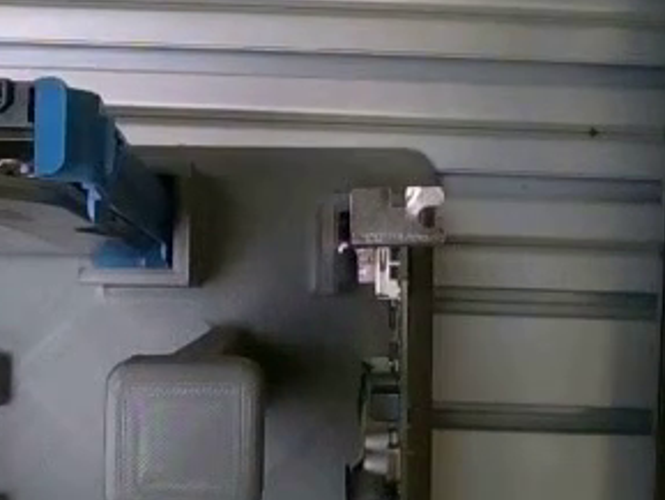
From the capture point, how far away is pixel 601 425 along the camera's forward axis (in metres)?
0.316

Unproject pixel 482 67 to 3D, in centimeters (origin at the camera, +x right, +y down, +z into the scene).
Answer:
(5.2, -6.3, 31.9)

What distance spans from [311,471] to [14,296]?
0.116 m

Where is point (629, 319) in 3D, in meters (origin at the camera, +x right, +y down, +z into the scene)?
(0.102, 0.024, 0.318)

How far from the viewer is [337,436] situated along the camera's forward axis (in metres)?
0.305

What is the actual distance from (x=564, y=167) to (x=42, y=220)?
0.189 m

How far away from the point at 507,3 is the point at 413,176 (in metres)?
0.070

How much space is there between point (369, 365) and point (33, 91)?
5.69 inches

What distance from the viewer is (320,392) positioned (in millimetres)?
306

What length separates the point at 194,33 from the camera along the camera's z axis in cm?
31.4

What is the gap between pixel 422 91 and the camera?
318 millimetres

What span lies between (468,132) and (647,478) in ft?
0.439

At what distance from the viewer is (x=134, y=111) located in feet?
1.025

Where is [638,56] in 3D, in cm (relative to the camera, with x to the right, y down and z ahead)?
(10.6, -6.7, 32.2)

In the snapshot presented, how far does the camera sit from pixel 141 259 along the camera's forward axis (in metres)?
0.272

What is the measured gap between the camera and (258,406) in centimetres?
16.3

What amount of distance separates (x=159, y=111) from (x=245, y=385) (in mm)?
172

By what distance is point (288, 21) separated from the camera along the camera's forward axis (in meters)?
0.316
